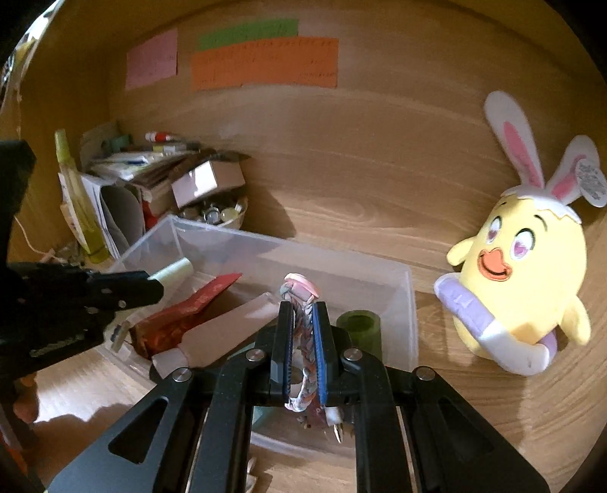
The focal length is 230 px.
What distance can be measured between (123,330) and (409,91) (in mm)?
368

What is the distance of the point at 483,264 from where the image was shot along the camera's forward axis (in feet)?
0.56

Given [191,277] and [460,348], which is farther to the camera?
[191,277]

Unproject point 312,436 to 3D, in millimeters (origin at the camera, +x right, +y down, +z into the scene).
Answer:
(10, 144, 141)

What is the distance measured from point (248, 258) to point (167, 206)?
0.16 metres

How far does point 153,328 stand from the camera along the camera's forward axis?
0.16 metres

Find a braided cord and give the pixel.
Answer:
[305,341]

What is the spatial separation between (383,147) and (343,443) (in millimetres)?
294

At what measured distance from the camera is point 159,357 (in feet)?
0.46

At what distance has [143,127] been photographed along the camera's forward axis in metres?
0.31

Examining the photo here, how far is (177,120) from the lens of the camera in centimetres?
29.1

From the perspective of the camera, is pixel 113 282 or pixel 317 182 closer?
pixel 113 282

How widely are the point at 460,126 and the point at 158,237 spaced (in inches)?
14.00

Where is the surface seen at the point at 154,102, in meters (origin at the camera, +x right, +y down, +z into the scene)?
(-0.243, -0.251, 0.278)

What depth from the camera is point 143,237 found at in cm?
20.3

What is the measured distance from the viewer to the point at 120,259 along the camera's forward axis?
0.576 ft

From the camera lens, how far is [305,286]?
0.13 metres

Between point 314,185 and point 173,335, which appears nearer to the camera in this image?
point 173,335
